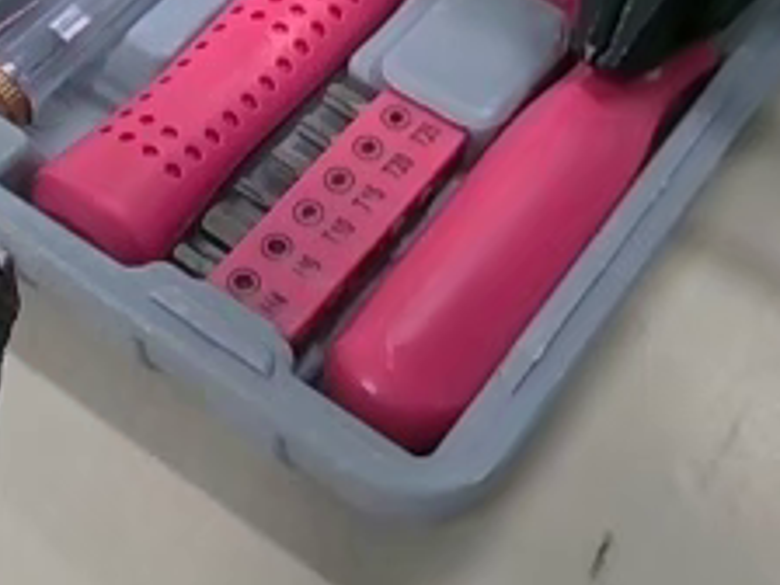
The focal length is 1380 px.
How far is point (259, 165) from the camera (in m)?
0.216
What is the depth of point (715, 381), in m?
0.210
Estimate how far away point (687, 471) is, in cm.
20.1
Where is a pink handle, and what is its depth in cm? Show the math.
Location: (454, 304)
Edge pixels: (468, 180), (572, 261)
Size in pixels = sqrt((572 - 468)**2 + (261 - 180)**2) = 132 px
Actual size ~ 2.0 cm
Depth = focal length * actual size / size in pixels = 1380 * 2.0 / 132 = 20.9 cm
